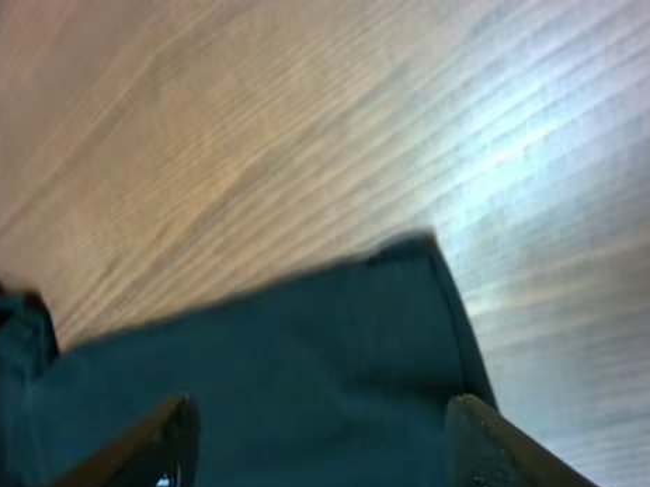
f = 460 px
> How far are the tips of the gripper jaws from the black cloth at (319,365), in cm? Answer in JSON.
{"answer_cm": 18.7}
